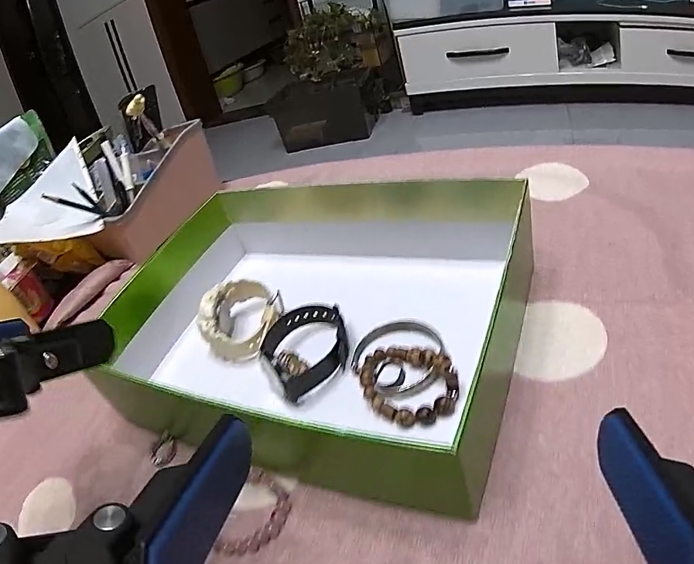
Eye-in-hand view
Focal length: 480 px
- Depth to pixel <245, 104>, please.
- About 2.86 meters.
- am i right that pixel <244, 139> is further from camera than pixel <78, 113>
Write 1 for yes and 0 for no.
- 0
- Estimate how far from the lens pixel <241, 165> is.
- The depth is 1.98 meters.
